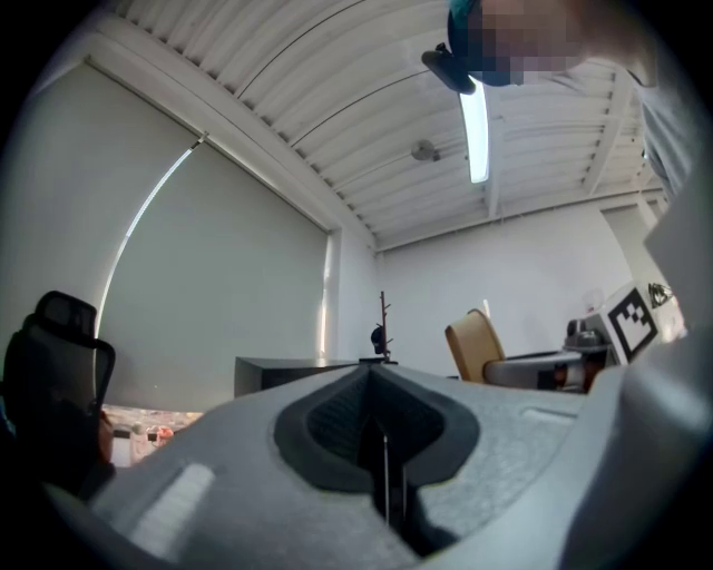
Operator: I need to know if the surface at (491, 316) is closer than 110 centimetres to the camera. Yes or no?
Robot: No.
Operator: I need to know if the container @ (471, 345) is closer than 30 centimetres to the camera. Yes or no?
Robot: Yes.
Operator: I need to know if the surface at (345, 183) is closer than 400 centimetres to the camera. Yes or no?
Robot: Yes.
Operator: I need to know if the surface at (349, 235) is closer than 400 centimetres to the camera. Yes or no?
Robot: Yes.
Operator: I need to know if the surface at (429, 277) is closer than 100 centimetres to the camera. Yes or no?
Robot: No.
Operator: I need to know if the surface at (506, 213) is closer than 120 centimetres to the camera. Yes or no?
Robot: No.
